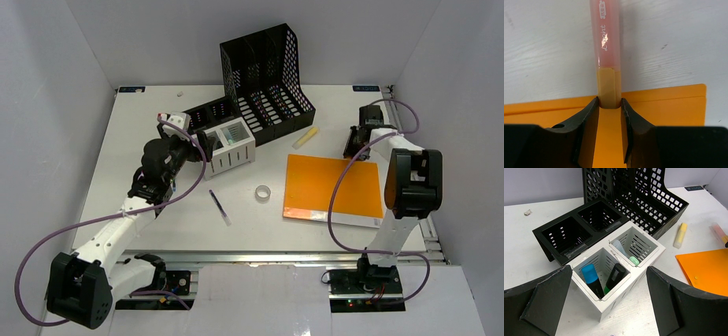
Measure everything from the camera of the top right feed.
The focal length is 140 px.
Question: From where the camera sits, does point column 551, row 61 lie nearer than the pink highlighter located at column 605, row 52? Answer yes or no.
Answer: No

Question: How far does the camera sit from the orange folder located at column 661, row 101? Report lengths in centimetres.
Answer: Around 16.0 centimetres

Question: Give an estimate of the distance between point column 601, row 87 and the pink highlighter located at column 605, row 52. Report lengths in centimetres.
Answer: Around 3.3 centimetres

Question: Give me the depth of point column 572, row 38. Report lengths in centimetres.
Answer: Around 14.5 centimetres

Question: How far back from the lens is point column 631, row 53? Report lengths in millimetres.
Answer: Around 144 millimetres

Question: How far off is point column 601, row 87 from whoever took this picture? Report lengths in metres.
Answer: Around 0.131 metres

